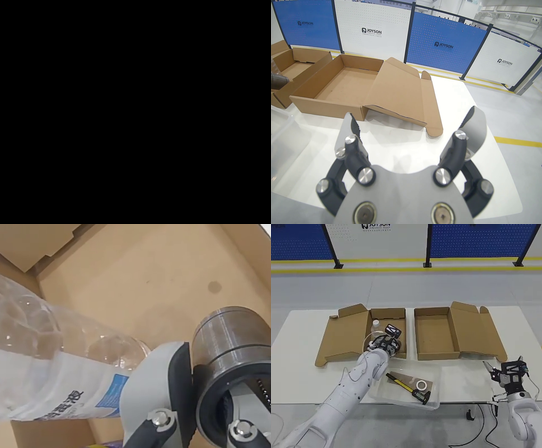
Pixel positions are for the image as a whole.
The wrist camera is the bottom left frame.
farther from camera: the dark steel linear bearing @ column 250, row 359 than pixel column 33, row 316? no
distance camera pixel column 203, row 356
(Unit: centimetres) 12.6 cm
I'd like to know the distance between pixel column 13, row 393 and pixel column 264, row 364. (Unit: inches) 4.1 in
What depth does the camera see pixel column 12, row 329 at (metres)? 0.112 m
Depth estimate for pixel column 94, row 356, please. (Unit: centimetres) 14.5 cm
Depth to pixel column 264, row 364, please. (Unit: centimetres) 9.8 cm
